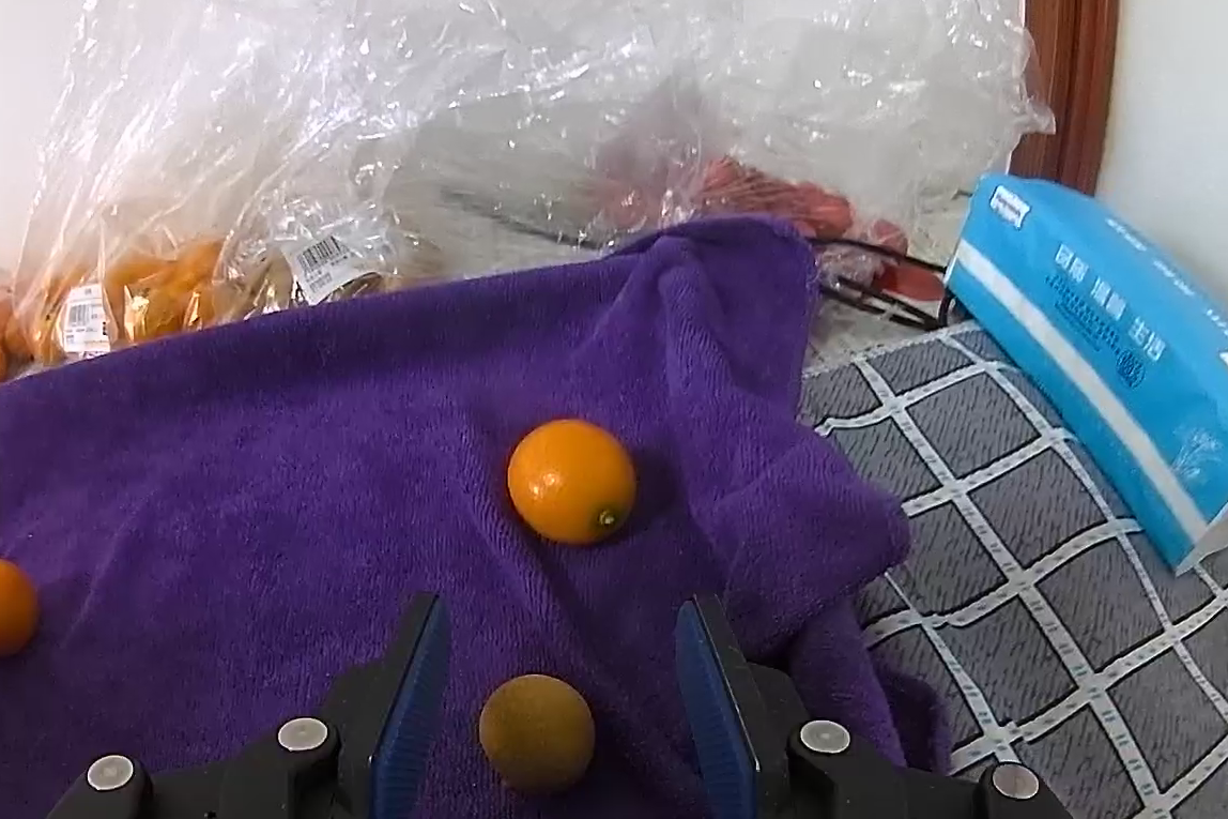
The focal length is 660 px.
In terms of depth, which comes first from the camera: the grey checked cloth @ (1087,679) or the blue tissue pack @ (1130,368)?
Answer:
the grey checked cloth
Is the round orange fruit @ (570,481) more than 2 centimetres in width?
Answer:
yep
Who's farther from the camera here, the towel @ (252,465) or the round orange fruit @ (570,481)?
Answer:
the towel
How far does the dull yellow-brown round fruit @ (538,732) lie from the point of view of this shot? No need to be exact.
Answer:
12 centimetres
